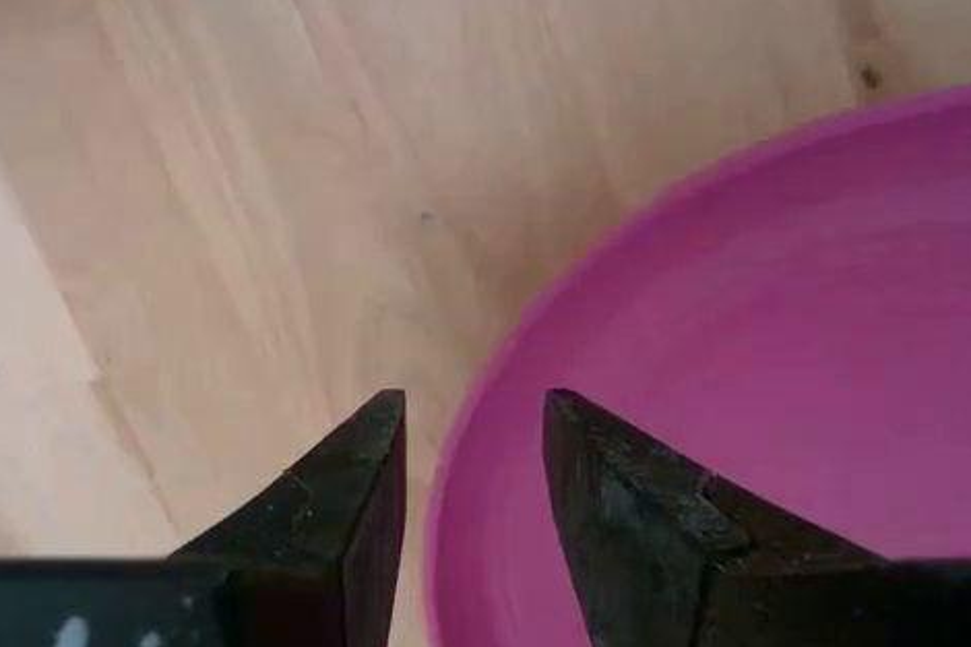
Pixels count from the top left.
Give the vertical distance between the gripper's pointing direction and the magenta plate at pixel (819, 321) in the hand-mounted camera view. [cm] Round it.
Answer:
1 centimetre up
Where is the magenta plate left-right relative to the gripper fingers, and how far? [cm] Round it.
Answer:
6 centimetres right
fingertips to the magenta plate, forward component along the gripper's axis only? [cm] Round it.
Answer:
approximately 2 centimetres
